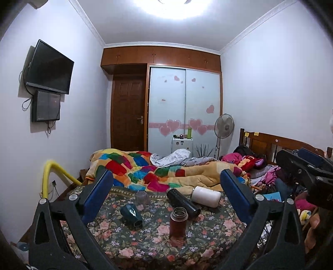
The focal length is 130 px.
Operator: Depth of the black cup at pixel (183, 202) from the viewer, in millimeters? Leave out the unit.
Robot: 493
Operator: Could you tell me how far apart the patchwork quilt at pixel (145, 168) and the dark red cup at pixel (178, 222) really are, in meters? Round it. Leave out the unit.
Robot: 0.82
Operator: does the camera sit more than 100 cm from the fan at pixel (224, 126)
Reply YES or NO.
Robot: YES.
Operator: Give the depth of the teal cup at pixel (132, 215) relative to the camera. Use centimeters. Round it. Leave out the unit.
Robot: 40
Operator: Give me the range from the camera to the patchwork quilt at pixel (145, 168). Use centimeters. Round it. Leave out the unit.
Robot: 112
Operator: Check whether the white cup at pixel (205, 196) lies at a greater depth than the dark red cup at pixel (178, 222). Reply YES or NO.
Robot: YES.
